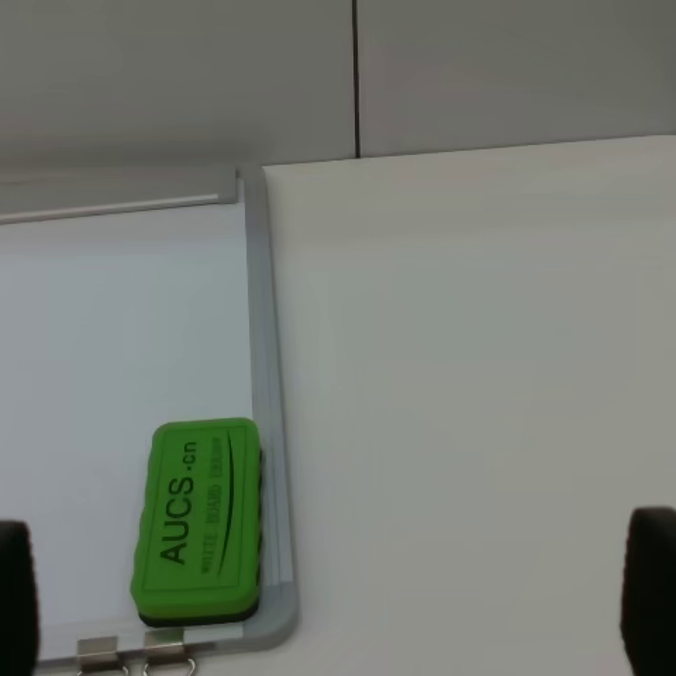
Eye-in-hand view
What's the eraser at x=200, y=520's width? Report lengths in centimeters.
Answer: 5.9 centimetres
